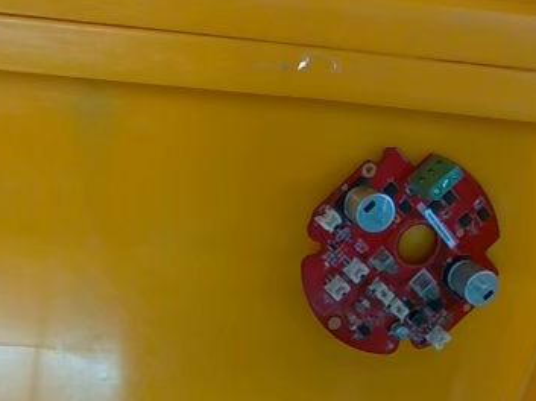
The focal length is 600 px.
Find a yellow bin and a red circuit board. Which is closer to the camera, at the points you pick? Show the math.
Yellow bin: pixel (110, 64), depth ≈ 16.9 cm
Red circuit board: pixel (337, 284), depth ≈ 25.5 cm
Depths: 16.9 < 25.5
Closer to the camera: yellow bin
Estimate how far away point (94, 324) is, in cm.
27.3
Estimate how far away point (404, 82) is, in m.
0.175
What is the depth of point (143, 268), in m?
0.263
